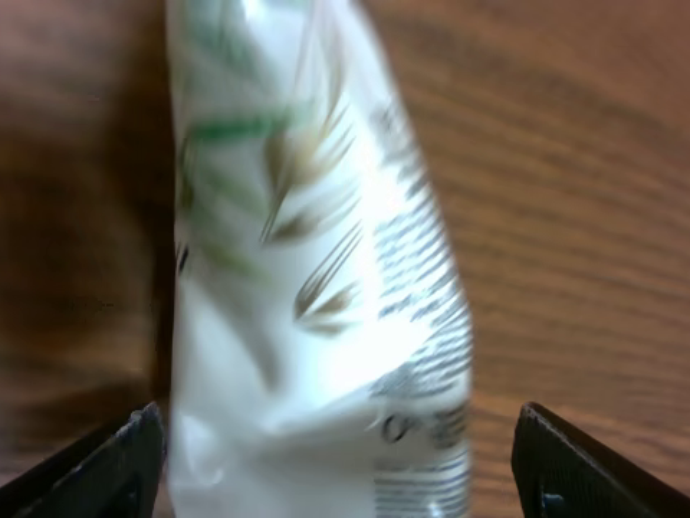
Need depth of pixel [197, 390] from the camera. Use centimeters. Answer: 9.7cm
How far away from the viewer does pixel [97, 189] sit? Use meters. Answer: 0.099m
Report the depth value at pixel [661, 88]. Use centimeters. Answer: 18.9cm
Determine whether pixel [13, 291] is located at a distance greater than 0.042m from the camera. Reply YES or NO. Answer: YES
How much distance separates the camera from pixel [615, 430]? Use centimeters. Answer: 20.0cm
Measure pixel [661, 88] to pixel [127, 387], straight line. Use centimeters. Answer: 22.0cm
